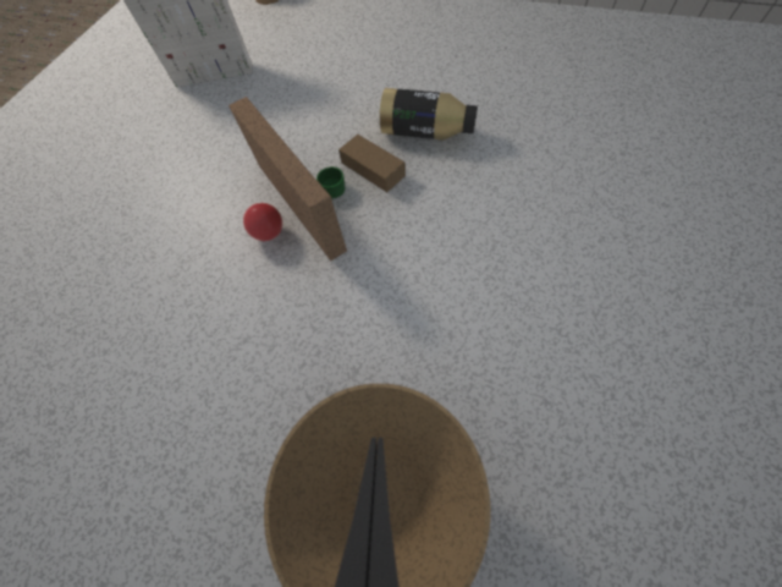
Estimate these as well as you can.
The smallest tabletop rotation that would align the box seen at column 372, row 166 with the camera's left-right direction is 42°.
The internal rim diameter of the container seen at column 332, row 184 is 2.8cm.
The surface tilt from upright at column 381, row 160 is 90°.
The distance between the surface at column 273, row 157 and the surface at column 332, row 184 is 9.7cm.
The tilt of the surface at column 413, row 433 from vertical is 38°.
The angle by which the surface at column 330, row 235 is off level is 90°.
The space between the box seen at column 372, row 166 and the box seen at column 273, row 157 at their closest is 6.1cm.
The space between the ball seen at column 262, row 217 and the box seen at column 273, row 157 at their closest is 1.5cm.
